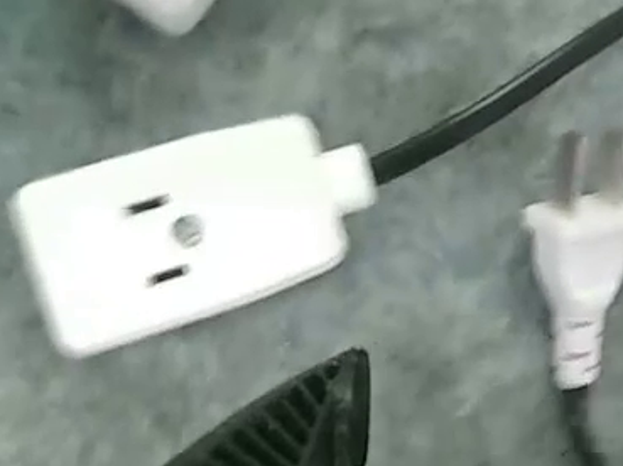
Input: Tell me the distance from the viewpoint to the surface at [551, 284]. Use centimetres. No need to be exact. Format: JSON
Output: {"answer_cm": 16}
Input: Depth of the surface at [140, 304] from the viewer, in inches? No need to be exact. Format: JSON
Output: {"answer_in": 6}
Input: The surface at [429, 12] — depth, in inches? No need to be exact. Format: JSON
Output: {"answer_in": 6}
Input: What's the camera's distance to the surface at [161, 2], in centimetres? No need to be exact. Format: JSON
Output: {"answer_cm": 13}
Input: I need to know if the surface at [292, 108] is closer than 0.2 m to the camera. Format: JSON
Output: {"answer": true}
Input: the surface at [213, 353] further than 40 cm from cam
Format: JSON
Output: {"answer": false}
